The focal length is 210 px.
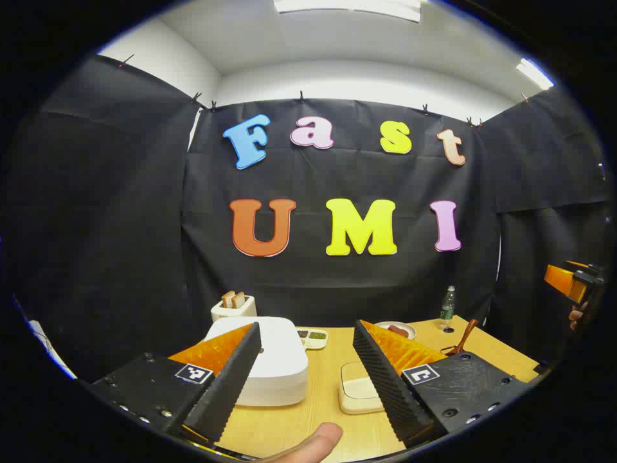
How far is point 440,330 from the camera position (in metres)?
0.601

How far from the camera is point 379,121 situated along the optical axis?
918 mm

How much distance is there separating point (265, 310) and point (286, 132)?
3.216 ft

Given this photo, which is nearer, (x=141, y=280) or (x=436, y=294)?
(x=141, y=280)

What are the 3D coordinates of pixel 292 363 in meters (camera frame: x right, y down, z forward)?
(-0.032, 0.271, 0.299)

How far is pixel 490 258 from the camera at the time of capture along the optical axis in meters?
0.694

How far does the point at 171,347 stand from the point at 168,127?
1.187 metres

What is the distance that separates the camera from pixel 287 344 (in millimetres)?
374

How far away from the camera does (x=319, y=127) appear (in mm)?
925

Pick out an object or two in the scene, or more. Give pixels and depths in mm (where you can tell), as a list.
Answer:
- toaster [233,305]: 627 mm
- white rice cooker [264,360]: 302 mm
- cream square box [360,389]
- small dish [313,337]: 665 mm

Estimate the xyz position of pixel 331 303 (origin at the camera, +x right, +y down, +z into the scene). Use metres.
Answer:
(0.100, 0.359, 0.853)

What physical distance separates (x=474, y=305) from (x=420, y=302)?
1.005ft

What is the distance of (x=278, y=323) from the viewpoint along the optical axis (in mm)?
475

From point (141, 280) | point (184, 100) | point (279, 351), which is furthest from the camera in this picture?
point (184, 100)

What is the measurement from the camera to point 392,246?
869 millimetres

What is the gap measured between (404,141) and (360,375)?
116.0 centimetres

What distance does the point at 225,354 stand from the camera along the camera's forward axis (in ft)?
0.283

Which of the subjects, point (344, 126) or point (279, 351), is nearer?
point (279, 351)
